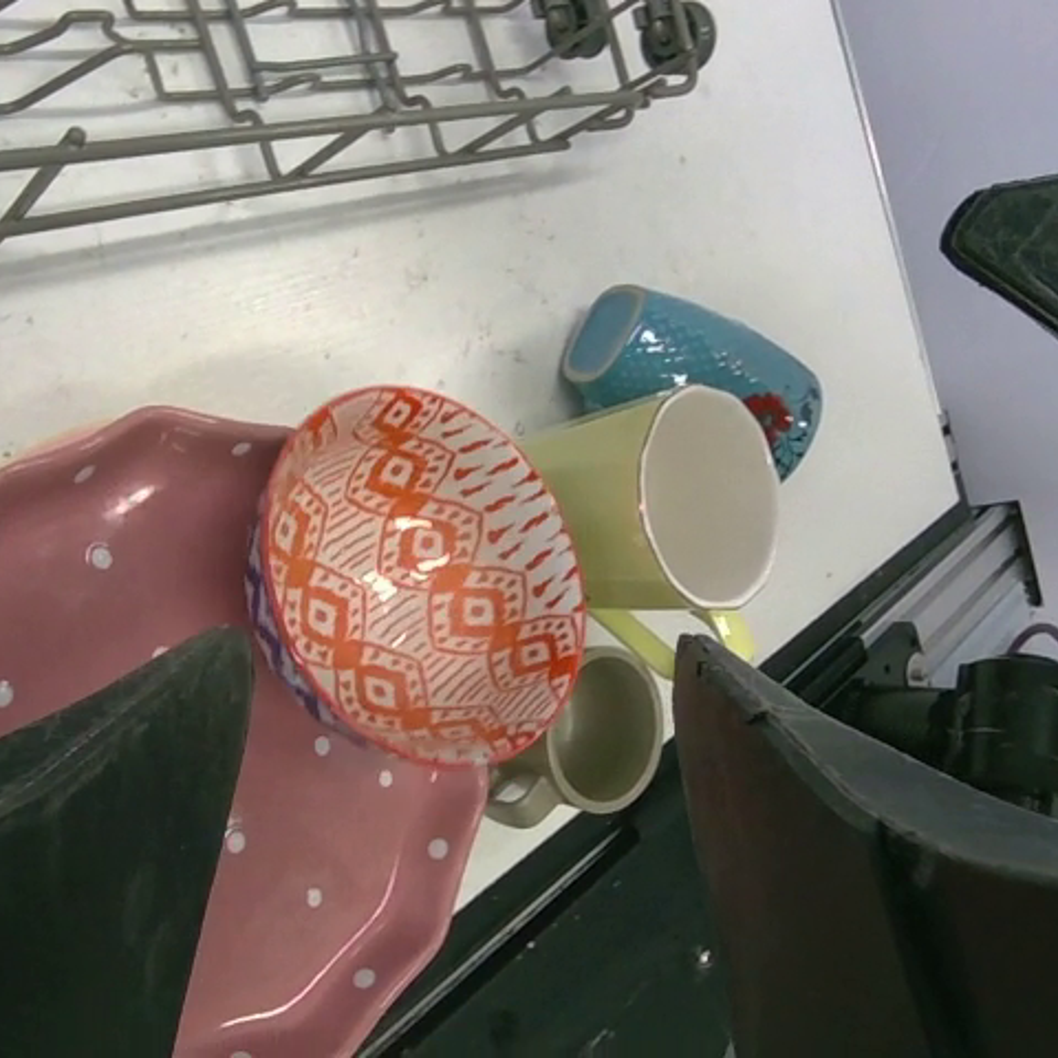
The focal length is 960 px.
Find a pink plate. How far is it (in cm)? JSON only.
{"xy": [87, 571], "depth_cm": 26.5}
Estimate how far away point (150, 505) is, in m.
0.281
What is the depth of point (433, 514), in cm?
33.1
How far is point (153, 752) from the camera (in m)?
0.108
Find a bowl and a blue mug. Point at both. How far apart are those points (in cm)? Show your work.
Bowl: at (411, 574), depth ≈ 33.0 cm
Blue mug: at (651, 342), depth ≈ 41.4 cm
Gap in the image plane ≈ 13.7 cm
Depth gap = 41.4 - 33.0 = 8.4 cm
Distance = sqrt(gap in the image plane^2 + depth gap^2) = sqrt(13.7^2 + 8.4^2) = 16.1 cm
